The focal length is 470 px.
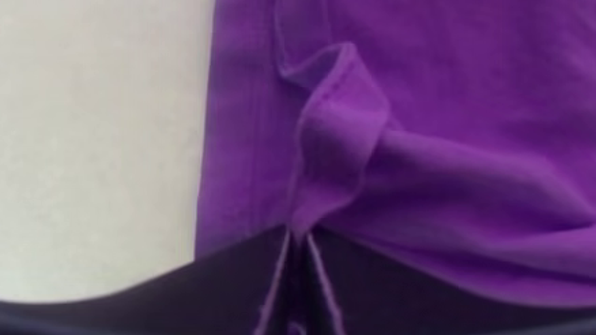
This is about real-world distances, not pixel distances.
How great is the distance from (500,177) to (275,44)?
0.079 m

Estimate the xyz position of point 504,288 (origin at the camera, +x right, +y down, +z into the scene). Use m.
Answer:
(0.069, 0.042, 0.145)

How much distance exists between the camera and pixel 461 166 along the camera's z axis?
133 mm

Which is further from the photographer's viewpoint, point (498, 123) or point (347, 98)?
point (498, 123)

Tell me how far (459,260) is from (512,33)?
78mm

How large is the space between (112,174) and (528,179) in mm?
130

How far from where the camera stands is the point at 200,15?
13.9 centimetres

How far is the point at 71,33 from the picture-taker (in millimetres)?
135

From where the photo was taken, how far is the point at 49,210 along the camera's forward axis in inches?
5.37

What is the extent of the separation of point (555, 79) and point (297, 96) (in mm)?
91

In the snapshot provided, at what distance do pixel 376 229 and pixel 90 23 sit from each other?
4.31 inches

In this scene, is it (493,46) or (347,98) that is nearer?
(347,98)

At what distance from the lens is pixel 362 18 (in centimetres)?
13.8

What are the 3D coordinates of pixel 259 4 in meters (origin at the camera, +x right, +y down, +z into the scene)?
(-0.012, -0.049, 0.136)

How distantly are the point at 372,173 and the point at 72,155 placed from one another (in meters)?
0.092

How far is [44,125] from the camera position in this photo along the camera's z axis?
0.135 meters

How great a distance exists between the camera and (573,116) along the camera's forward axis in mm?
144

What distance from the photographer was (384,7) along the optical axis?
139mm

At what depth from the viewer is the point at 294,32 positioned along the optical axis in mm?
134

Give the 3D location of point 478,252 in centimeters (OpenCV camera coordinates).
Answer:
(5.6, 2.8, 13.9)
